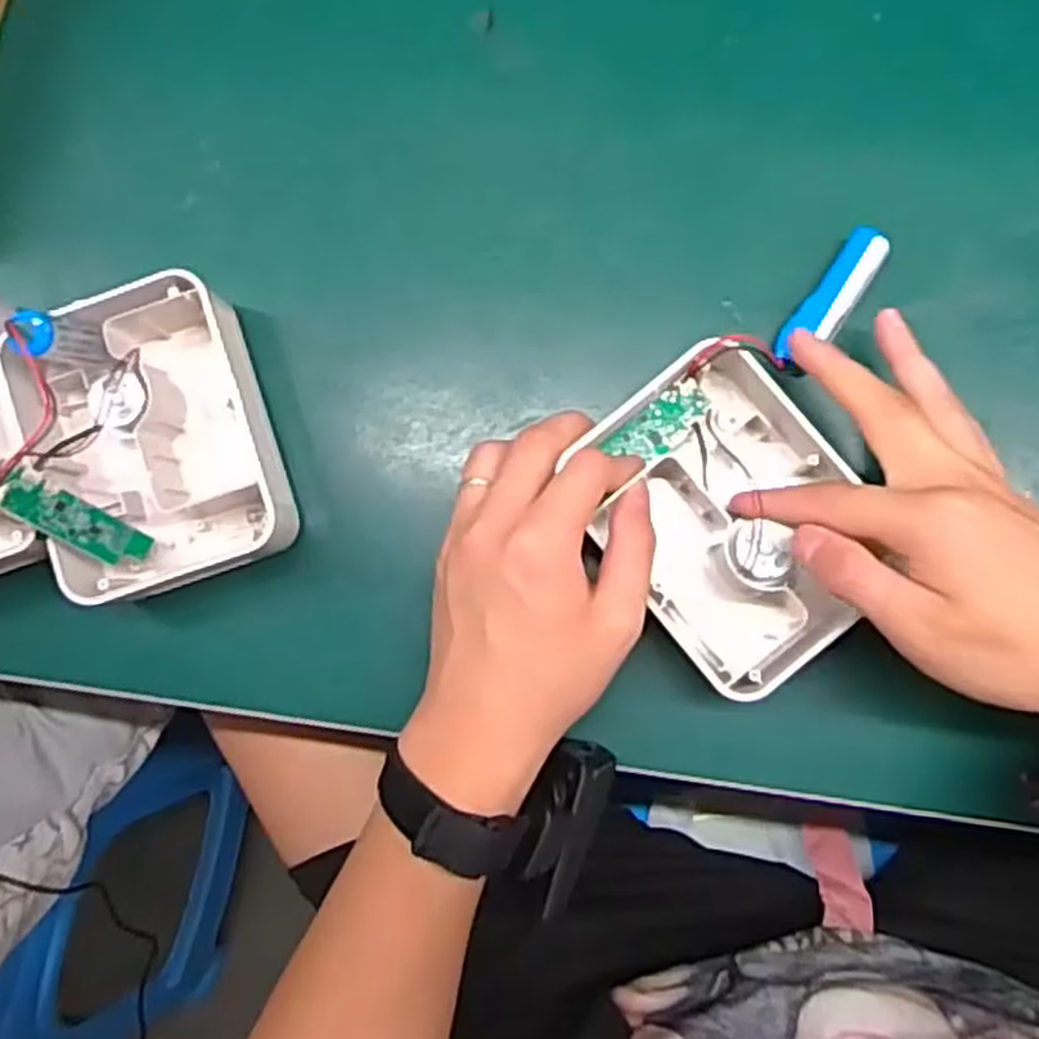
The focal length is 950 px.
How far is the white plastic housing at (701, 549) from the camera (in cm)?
40.4
